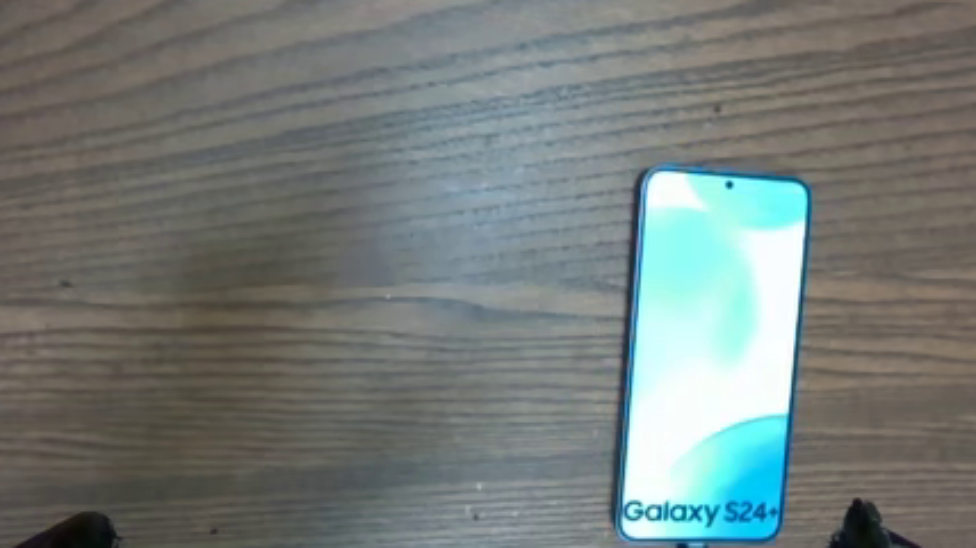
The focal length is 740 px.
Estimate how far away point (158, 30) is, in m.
0.278
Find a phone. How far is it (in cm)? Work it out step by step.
Location: (724, 218)
Edges: (698, 540), (727, 172)
Apparent size = sqrt((727 - 698)^2 + (540 - 172)^2) = 369 px
Real size: about 15.7 cm
Distance from the camera = focal length * real size / apparent size = 740 * 15.7 / 369 = 31.5 cm
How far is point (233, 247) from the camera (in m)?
0.287
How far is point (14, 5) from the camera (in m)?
0.270
